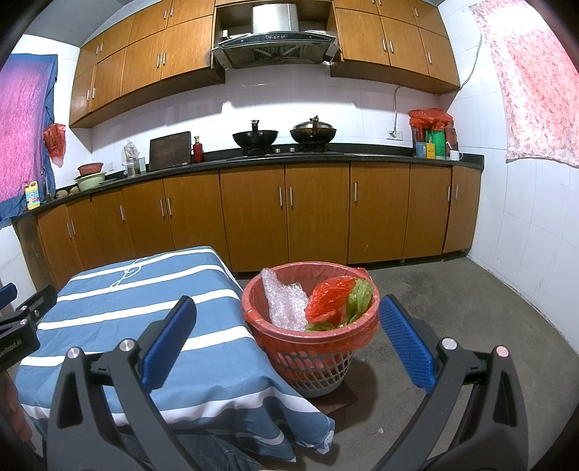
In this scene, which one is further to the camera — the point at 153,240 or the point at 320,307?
the point at 153,240

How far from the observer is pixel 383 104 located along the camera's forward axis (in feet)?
5.081

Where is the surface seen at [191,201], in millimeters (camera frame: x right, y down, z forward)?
(-589, -211, 1251)

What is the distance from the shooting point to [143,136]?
159.0 centimetres

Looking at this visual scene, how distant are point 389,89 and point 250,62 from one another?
3.952 feet

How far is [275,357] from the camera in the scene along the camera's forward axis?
381mm

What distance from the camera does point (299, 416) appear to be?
27.6 centimetres

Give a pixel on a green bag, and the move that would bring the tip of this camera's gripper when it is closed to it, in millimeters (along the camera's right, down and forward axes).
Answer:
[358,299], offset (125, 75, 244)

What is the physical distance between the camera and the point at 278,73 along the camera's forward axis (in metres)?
1.468

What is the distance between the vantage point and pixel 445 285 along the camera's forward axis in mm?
1155

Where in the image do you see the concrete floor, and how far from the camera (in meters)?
(452,301), 1.002 meters

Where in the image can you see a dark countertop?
(380, 154)

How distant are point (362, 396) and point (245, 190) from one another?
1.161 m

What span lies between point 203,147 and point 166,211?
2.322ft

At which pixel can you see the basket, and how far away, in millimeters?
[311, 348], 325 millimeters

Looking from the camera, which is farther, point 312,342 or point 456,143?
point 456,143

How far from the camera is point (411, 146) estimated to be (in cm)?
166.0

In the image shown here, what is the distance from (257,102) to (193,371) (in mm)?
1825

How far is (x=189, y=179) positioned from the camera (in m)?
1.206

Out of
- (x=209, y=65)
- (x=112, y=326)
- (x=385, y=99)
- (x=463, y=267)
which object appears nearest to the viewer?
(x=112, y=326)

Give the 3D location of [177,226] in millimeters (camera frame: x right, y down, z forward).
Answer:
(-707, -65, 1299)

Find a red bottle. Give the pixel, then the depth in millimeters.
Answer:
[198, 149], 1586 millimeters

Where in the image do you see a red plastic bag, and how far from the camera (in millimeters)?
(328, 299), 380 millimeters
